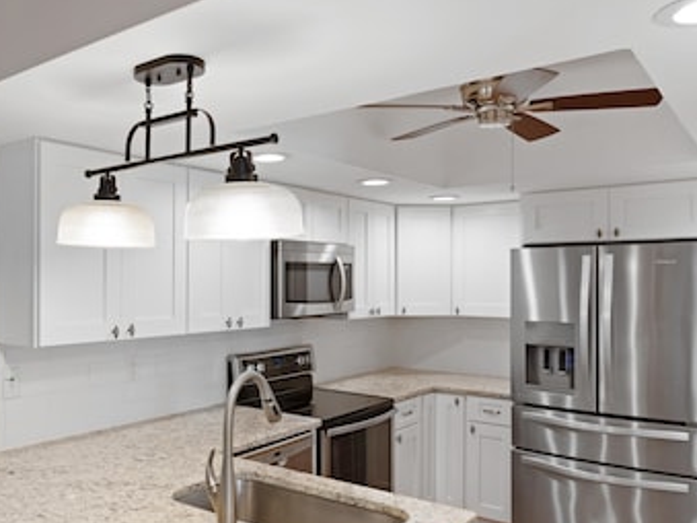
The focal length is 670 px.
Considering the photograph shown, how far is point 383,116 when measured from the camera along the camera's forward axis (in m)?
3.78

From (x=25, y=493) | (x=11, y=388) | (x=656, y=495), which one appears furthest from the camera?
(x=656, y=495)

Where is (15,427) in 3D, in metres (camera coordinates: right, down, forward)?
(-1.35, 0.67, 2.54)

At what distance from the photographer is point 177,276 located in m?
2.94

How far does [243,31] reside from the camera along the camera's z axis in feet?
4.72

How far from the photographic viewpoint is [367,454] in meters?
3.78

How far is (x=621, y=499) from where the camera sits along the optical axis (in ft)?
12.5

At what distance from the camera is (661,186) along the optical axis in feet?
12.8

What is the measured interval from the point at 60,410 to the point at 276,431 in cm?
97

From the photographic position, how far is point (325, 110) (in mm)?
2153

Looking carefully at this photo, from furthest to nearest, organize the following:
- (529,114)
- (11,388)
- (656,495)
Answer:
(656,495) > (529,114) > (11,388)

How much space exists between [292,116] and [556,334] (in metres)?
2.36

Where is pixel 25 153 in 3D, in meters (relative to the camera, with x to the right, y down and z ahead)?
(-1.21, -0.41, 2.35)

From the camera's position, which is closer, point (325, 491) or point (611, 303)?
point (325, 491)

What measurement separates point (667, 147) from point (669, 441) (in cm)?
147

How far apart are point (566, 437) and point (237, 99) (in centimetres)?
286

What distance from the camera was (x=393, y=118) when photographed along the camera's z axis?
3.86 metres

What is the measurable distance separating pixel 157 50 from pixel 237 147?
330mm

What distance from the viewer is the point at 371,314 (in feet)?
14.8

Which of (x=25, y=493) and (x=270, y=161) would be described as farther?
(x=270, y=161)

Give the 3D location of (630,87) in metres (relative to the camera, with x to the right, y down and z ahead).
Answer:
(1.38, -0.87, 3.64)

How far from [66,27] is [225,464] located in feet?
3.91

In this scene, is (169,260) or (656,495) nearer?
(169,260)
